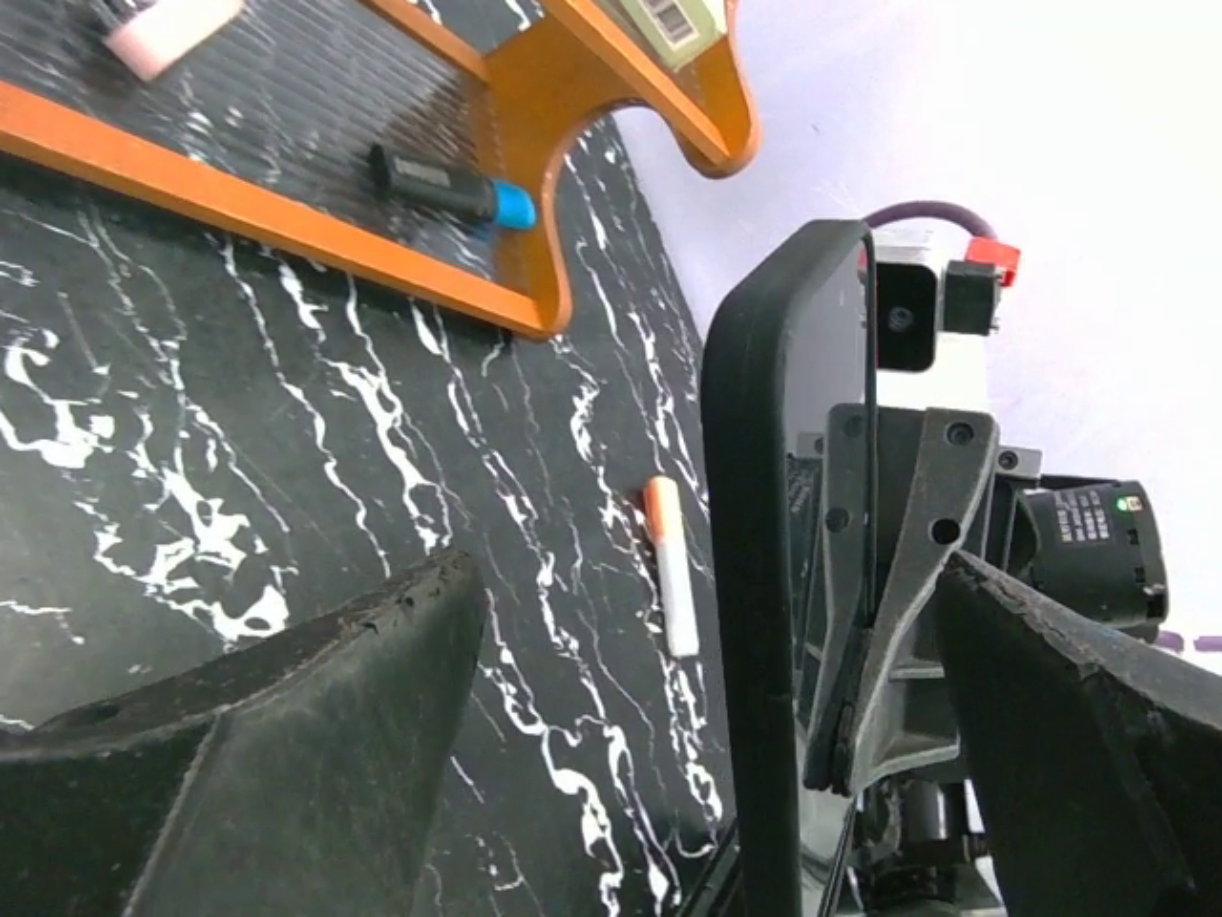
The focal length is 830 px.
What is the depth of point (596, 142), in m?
0.671
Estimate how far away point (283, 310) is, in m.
0.342
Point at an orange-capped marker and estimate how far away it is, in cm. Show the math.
Location: (665, 516)
Opposite edges: (658, 476), (686, 655)
Apparent size = sqrt((686 - 658)**2 + (655 - 476)**2) = 181 px
Real size ~ 11.9 cm
Depth = focal length * real size / apparent size = 830 * 11.9 / 181 = 54.6 cm
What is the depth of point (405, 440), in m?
0.380
